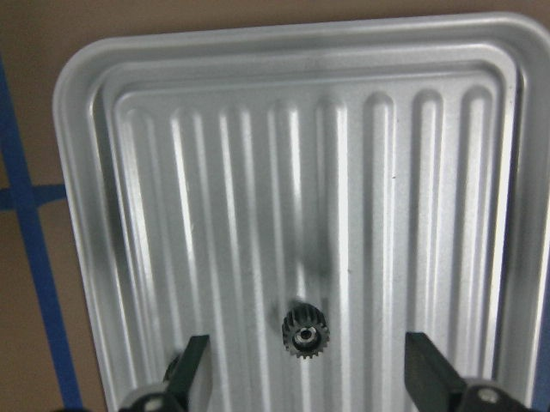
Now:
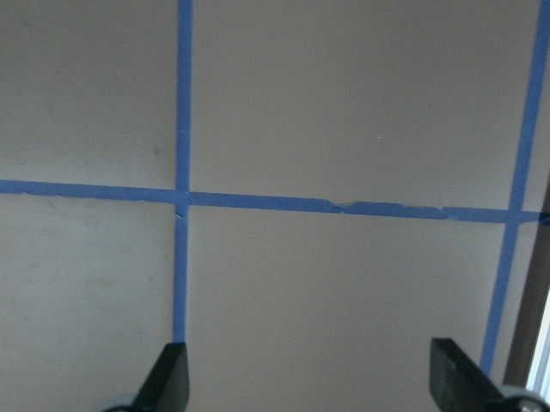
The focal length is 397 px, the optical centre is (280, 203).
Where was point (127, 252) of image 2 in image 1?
out of view
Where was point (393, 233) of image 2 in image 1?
out of view
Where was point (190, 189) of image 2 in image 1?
out of view
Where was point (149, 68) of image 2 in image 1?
out of view
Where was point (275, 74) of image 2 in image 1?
out of view
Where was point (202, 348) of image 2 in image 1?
out of view
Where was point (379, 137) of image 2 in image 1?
out of view
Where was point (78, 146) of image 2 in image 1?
out of view
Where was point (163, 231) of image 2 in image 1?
out of view
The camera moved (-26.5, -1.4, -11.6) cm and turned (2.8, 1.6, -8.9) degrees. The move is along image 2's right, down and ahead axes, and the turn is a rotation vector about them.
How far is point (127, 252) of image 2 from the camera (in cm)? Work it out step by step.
In image 1: out of view, so can't triangulate
Depth by eye ≈ 29.7 cm
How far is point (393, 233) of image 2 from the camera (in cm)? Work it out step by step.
In image 1: out of view, so can't triangulate
Depth by eye ≈ 29.2 cm
